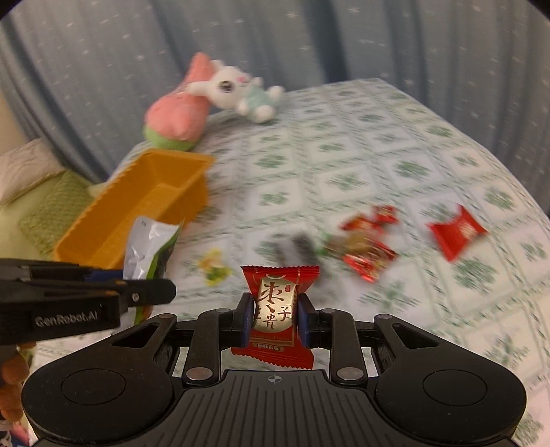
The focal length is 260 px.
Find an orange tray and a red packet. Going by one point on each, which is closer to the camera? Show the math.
Orange tray: pixel (163, 186), depth: about 44.7 cm
Red packet: pixel (275, 343), depth: about 12.7 cm
Depths: 12.7 < 44.7
Answer: red packet
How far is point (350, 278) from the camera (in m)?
0.241
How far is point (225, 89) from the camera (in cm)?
45.1
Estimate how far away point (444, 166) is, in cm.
30.3
